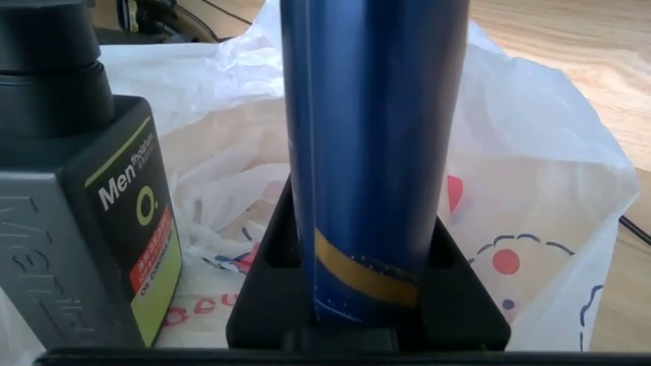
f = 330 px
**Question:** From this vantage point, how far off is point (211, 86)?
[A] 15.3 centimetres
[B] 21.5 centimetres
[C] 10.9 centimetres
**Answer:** B

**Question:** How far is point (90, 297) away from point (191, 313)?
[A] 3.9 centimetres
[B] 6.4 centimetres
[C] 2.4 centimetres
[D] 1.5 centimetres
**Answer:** B

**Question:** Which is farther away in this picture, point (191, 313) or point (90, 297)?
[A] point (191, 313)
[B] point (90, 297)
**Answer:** A

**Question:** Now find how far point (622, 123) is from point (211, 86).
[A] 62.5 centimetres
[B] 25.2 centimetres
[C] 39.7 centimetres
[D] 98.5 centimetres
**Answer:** C

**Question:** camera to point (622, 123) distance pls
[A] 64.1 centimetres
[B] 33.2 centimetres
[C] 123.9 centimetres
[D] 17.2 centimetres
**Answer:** B

